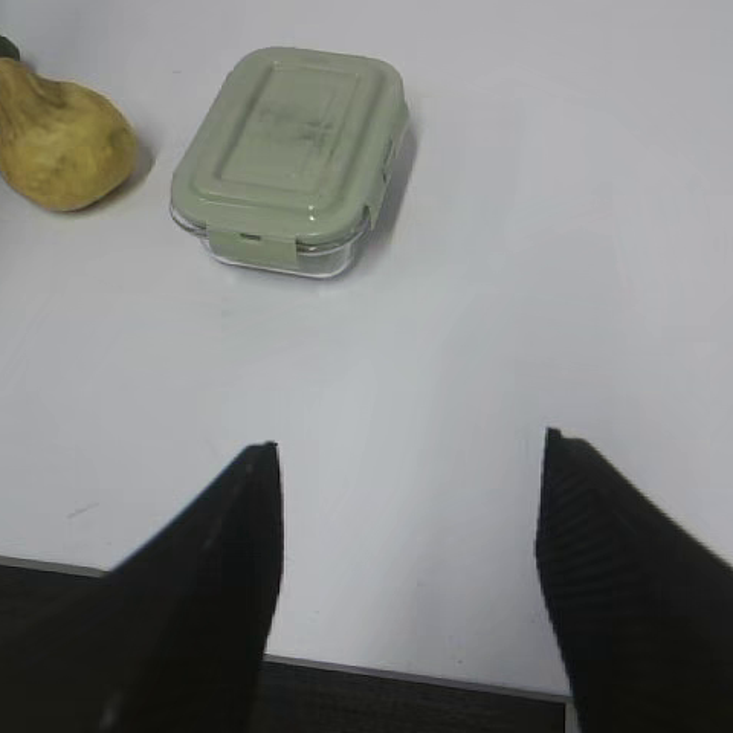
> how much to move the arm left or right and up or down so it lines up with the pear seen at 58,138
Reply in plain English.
Approximately 0.184 metres to the left and 0.003 metres up.
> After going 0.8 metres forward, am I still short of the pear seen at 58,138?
No.
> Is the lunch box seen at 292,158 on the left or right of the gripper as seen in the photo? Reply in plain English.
Confirmed: left.
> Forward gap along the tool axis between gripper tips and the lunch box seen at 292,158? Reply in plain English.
Approx. 0.293 metres.
